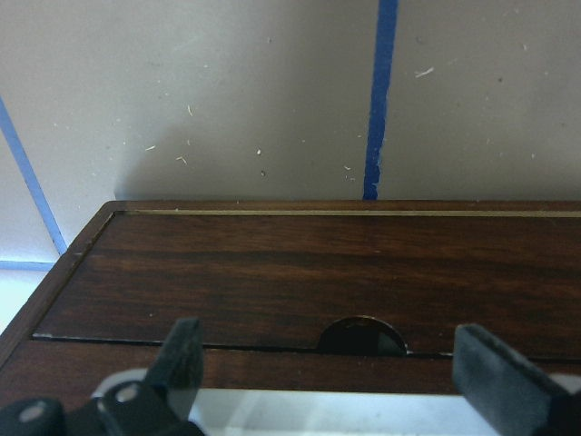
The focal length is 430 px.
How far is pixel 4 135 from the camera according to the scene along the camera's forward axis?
279mm

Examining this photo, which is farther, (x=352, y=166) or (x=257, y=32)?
(x=352, y=166)

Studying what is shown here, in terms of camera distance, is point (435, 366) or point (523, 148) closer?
point (435, 366)

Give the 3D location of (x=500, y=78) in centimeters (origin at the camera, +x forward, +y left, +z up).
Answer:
(22.8, -10.9, 7.5)

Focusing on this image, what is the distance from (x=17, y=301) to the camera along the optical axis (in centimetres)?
38.2

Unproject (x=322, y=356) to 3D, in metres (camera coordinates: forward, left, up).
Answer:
(0.187, -0.011, -0.061)

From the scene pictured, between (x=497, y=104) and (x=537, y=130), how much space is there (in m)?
0.03

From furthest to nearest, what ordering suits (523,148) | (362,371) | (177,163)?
1. (177,163)
2. (523,148)
3. (362,371)

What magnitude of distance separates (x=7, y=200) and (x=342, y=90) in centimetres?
25.7

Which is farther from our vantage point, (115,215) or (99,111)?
(115,215)

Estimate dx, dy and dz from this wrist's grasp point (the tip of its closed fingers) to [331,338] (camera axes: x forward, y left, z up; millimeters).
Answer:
(37, -4, -17)

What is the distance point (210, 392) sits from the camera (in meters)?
0.18

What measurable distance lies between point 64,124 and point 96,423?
0.23m

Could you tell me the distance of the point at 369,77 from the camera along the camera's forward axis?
235mm

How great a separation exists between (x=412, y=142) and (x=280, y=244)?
0.10m

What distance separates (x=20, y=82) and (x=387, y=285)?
0.809 feet

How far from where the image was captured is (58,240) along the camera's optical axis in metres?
0.33

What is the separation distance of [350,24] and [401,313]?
0.15 metres

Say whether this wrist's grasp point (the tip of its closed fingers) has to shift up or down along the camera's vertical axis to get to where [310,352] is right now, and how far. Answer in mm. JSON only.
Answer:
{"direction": "down", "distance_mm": 22}

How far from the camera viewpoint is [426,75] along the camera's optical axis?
0.23 metres

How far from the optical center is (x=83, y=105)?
0.855 feet

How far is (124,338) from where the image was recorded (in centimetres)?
20.1

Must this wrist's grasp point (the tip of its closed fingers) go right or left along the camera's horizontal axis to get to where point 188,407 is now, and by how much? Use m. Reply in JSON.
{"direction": "left", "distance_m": 0.045}

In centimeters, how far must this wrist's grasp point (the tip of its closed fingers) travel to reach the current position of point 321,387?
3.6

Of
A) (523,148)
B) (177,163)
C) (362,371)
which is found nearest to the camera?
(362,371)

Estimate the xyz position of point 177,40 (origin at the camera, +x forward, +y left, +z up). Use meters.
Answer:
(0.232, 0.066, 0.097)

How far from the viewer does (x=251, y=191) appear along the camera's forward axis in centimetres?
28.7
